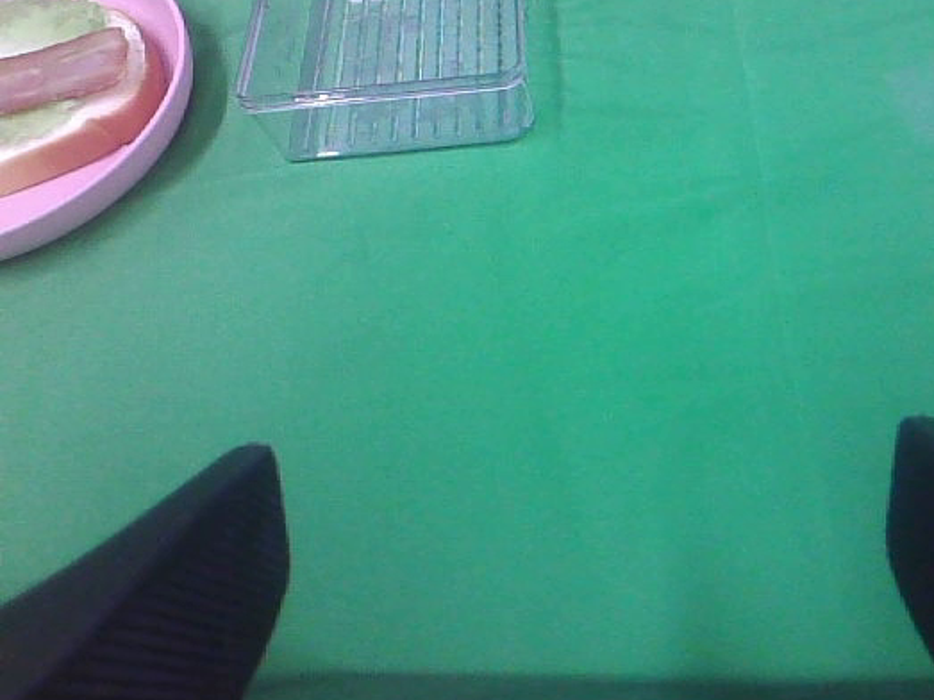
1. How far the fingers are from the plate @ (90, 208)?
37.2 cm
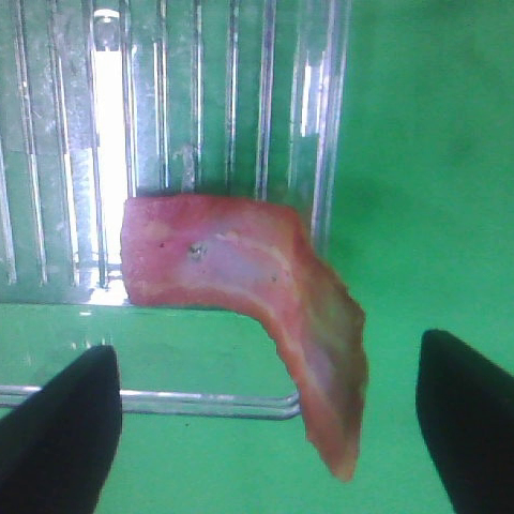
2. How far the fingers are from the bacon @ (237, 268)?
6.7 cm
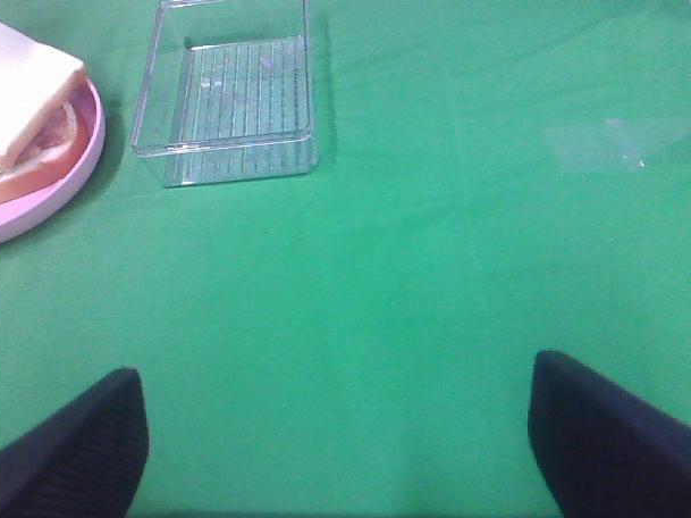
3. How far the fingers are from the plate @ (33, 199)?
40.5 cm
